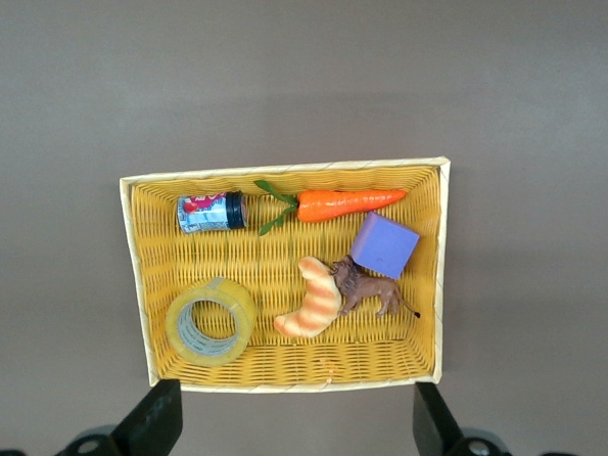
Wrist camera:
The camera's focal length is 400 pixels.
**Question:** Turn the picture upside down. Is the tape now to the left or right of the croissant?
**Answer:** right

**Question:** Would a small move of the gripper to the camera's right take it farther from the tape?
**Answer:** yes

